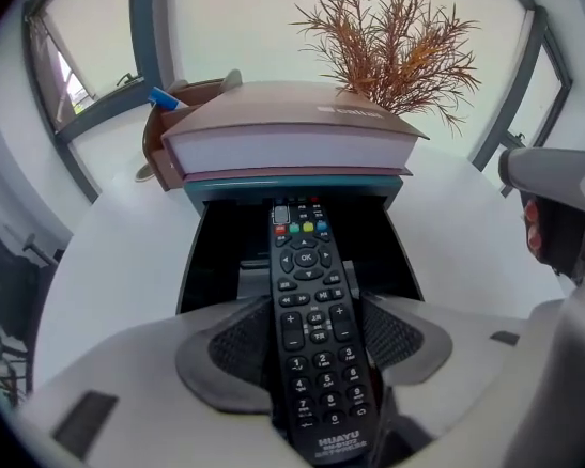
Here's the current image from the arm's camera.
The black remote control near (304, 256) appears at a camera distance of 95 mm.
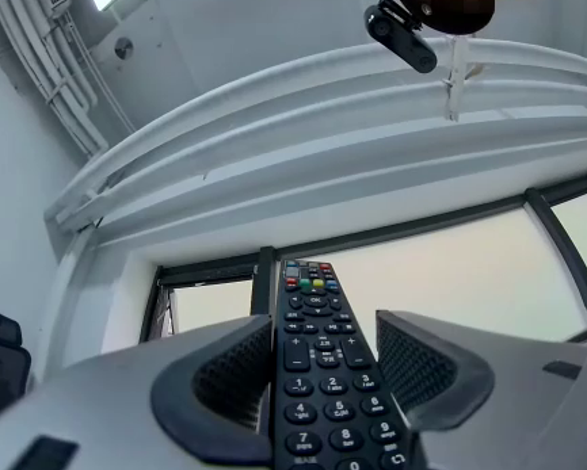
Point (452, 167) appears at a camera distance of 760 mm.
